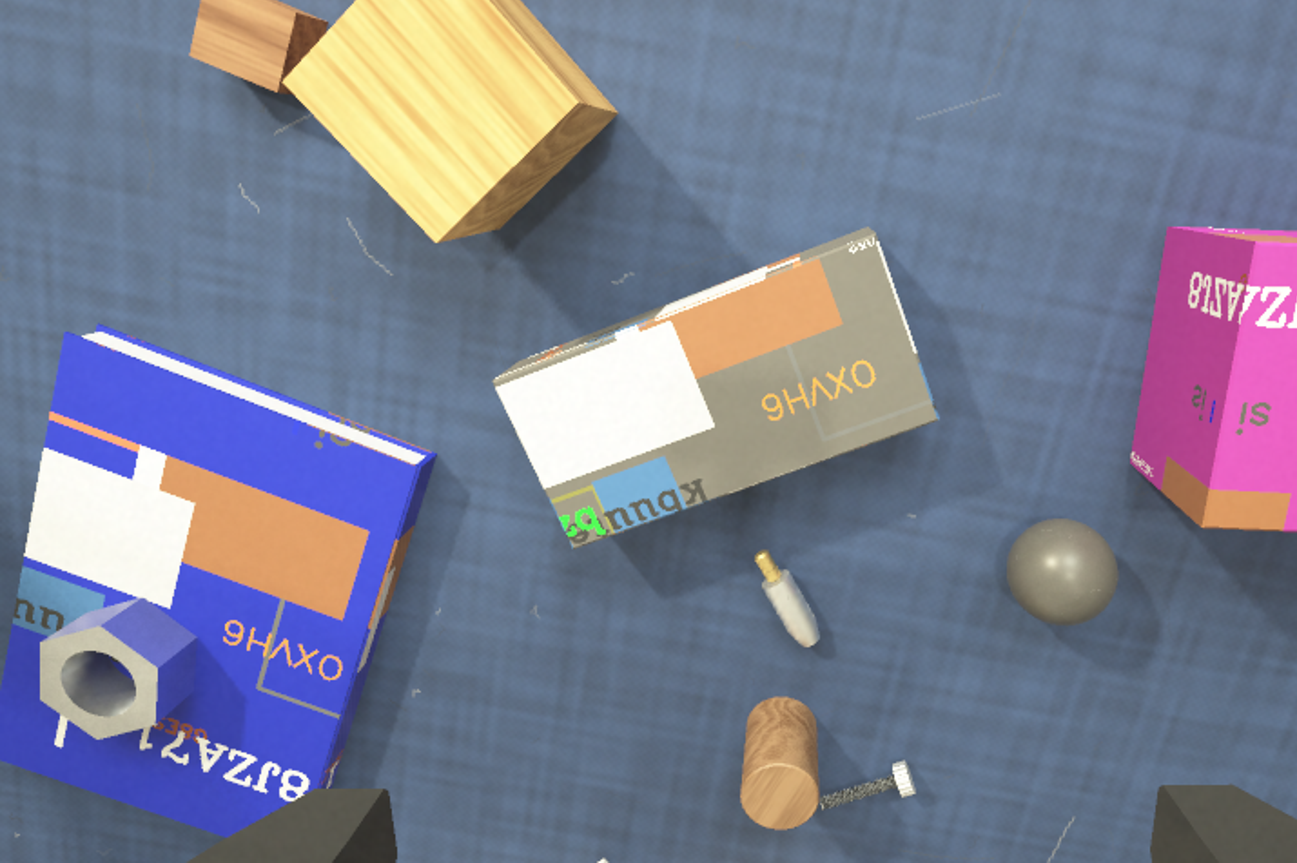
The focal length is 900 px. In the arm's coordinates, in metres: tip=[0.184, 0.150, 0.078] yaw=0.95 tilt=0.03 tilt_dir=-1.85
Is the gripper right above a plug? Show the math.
Plug: at (788, 601)
Going straight down, the gripper lands at: (787, 425)
Error right in the picture ≈ 0.000 m
Error up in the picture ≈ -0.067 m
Picture right, in the arm's axes = (cos(yaw), sin(yaw)) = (cos(0.95), sin(0.95)) = (0.582, 0.813)
Picture up, in the arm's axes = (-sin(yaw), cos(yaw)) = (-0.813, 0.582)
Move = error right × picture right + error up × picture up = 0.000 × (0.582, 0.813) + (-0.067) × (-0.813, 0.582) = (0.054, -0.039) m
Target = tip + move = (0.184, 0.150) + (0.054, -0.039) = (0.238, 0.111) m
Length of the move = √(0.054² + (-0.039)²) = 0.067 m
Lined up (within 0.02 m)? 0.067 ≥ 0.02, so no
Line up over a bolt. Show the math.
Bolt: at (873, 787)
Going straight down, the gripper lands at: (787, 425)
Error right in the picture ≈ 0.032 m
Error up in the picture ≈ -0.146 m
Picture right, in the arm's axes = (cos(yaw), sin(yaw)) = (cos(0.95), sin(0.95)) = (0.582, 0.813)
Picture up, in the arm's axes = (-sin(yaw), cos(yaw)) = (-0.813, 0.582)
Move = error right × picture right + error up × picture up = 0.032 × (0.582, 0.813) + (-0.146) × (-0.813, 0.582) = (0.137, -0.059) m
Target = tip + move = (0.184, 0.150) + (0.137, -0.059) = (0.321, 0.091) m
Length of the move = √(0.137² + (-0.059)²) = 0.149 m
Lined up to begin with (within 0.02 m)? 0.149 ≥ 0.02, so no
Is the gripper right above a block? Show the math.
Block: at (450, 104)
Going straight down, the gripper lands at: (787, 425)
Error right in the picture ≈ -0.084 m
Error up in the picture ≈ 0.091 m
Picture right, in the arm's axes = (cos(yaw), sin(yaw)) = (cos(0.95), sin(0.95)) = (0.582, 0.813)
Picture up, in the arm's axes = (-sin(yaw), cos(yaw)) = (-0.813, 0.582)
Move = error right × picture right + error up × picture up = -0.084 × (0.582, 0.813) + 0.091 × (-0.813, 0.582) = (-0.123, -0.015) m
Target = tip + move = (0.184, 0.150) + (-0.123, -0.015) = (0.061, 0.135) m
Length of the move = √((-0.123)² + (-0.015)²) = 0.124 m
Lined up (within 0.02 m)? 0.124 ≥ 0.02, so no
